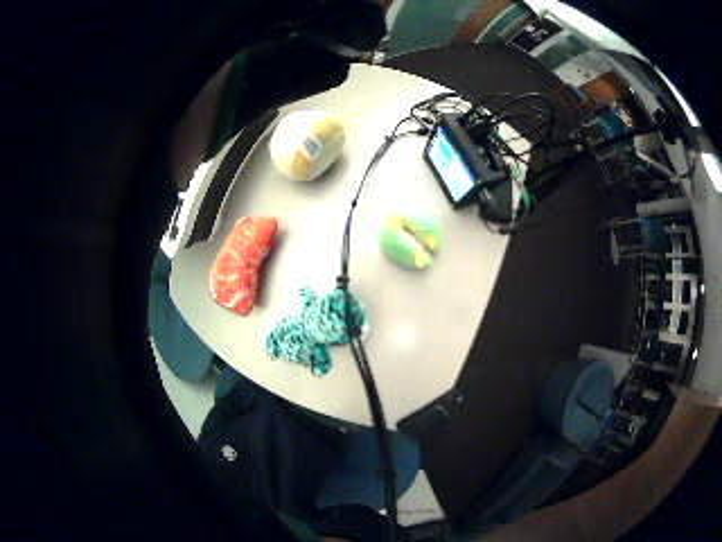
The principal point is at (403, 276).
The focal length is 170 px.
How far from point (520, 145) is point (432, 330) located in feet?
1.690

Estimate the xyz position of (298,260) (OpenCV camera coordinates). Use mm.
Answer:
(-169, -26, 248)

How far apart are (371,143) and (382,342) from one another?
35.6 centimetres

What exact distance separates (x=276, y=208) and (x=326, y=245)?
123mm

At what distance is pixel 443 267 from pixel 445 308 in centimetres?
6.5

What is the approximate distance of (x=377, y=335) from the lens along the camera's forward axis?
252mm

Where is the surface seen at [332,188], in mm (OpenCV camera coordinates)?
(-120, -150, 256)

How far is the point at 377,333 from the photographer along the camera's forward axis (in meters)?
0.252

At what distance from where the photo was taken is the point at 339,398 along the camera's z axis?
0.746 feet

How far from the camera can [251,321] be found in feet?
0.760

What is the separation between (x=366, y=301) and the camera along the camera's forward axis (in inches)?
10.10

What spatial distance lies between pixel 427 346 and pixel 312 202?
300mm

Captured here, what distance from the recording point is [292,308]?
0.771 ft

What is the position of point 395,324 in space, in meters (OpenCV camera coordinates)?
(-0.012, 0.071, 0.253)

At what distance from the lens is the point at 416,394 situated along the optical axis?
0.240m

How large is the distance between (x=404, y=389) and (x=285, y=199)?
0.378 meters

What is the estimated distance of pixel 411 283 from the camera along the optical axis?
10.46 inches

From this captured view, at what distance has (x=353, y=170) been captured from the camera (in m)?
0.260
